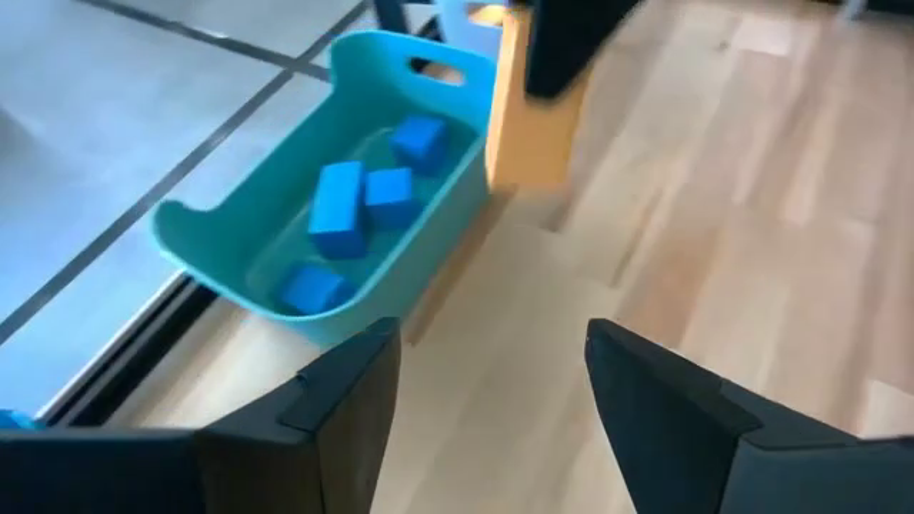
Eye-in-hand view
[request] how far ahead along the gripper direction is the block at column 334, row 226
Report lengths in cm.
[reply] 18.1 centimetres in the pointing direction.
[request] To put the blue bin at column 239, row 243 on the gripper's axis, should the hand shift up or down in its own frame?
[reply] Move the gripper down.
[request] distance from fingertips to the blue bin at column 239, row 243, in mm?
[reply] I estimate 250 millimetres.
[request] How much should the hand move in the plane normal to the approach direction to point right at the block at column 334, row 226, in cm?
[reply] It's 8.9 centimetres left and 2.2 centimetres down in the gripper's frame.
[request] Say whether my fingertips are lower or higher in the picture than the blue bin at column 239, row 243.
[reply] The fingertips are lower in the picture.
